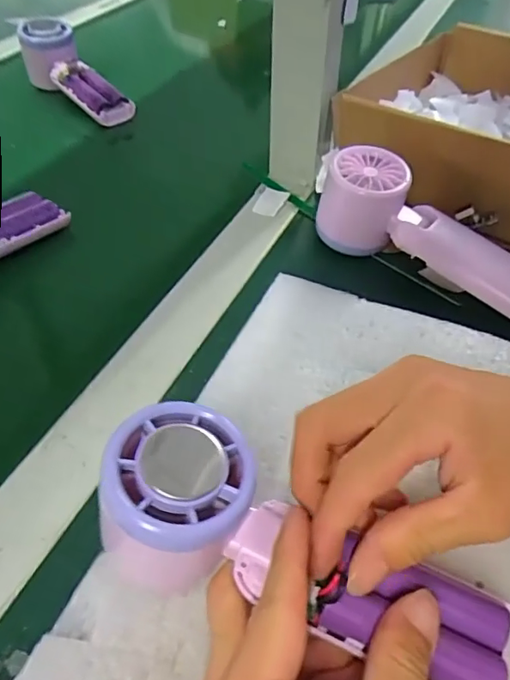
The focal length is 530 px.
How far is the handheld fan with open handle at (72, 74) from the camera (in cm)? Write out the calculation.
Edges: (21, 19), (111, 127)
Real size ≈ 14.4 cm
Size in the image = √((111 - 21)² + (127 - 19)²) = 141 px
Depth = focal length · real size / size in the image = 530 · 14.4 / 141 = 54.1 cm
